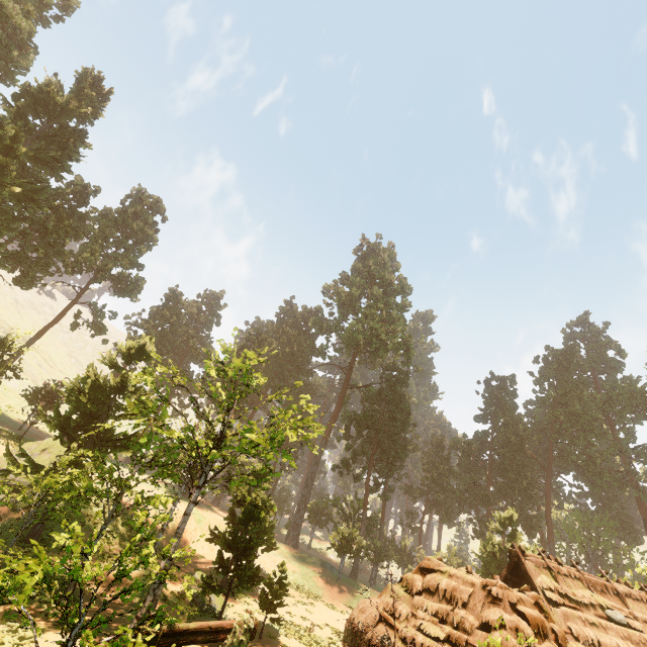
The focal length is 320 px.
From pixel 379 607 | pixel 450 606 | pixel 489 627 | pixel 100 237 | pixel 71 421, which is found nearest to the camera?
pixel 489 627

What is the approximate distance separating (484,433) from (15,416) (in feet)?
228

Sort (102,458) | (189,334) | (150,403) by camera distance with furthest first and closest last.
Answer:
(189,334) → (150,403) → (102,458)

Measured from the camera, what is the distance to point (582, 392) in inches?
2073

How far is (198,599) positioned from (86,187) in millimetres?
39961

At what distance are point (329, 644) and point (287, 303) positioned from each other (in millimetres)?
49251

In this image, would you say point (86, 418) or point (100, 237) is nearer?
point (86, 418)

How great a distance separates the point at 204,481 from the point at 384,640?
33.4ft

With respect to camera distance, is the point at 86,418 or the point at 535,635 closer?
the point at 535,635

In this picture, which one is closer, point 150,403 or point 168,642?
point 168,642

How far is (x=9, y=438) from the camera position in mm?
25969

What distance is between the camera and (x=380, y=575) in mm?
56156

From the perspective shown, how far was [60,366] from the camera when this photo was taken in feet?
258

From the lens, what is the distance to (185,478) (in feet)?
92.4

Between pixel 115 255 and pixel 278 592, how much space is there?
38.1 m

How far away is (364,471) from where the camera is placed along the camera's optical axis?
144 feet

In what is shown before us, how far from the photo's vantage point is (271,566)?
110ft

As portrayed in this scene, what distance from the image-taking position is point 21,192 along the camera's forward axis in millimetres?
28344

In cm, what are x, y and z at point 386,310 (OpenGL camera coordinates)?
(1137, 227, -5822)

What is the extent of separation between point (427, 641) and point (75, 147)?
144 ft

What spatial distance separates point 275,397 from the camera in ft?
64.2

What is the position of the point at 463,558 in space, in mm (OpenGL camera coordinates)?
(29188, -48998, -67438)

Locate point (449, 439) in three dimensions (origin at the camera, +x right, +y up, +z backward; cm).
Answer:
(3010, -2769, -7738)
